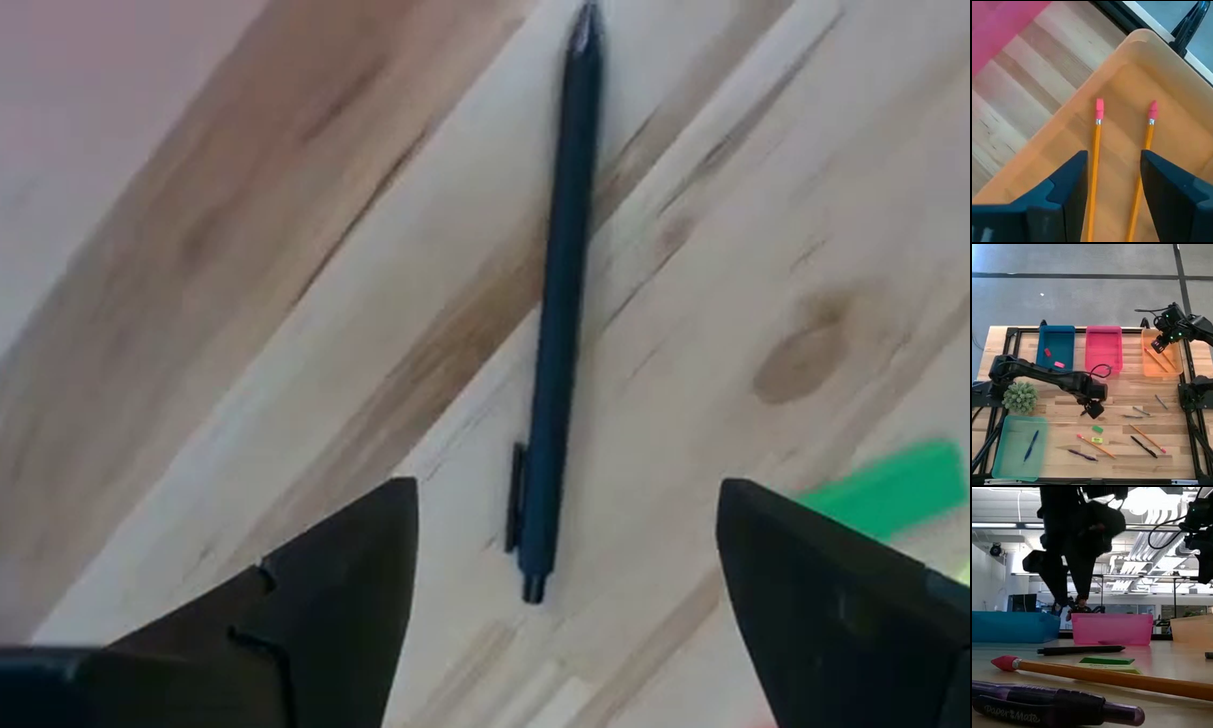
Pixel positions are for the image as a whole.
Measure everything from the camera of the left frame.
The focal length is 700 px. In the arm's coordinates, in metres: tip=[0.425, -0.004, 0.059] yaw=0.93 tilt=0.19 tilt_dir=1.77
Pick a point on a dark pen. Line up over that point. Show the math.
Dark pen: at (557, 323)
Spot straight below the gripper: (522, 411)
Error right in the image ~ 0.008 m
Error up in the image ~ 0.023 m
Image right, in the arm's axes = (cos(yaw), sin(yaw)) = (cos(0.93), sin(0.93)) = (0.598, 0.802)
Image up, in the arm's axes = (-sin(yaw), cos(yaw)) = (-0.802, 0.598)
Move = error right * image right + error up * image up = 0.008 * (0.598, 0.802) + 0.023 * (-0.802, 0.598) = (-0.014, 0.020) m
New position = tip + move = (0.425, -0.004) + (-0.014, 0.020) = (0.411, 0.016) m
Distance to move = sqrt((-0.014)**2 + 0.020**2) = 0.024 m
Lined up before the move (within 0.02 m)? 0.024 >= 0.02, so no
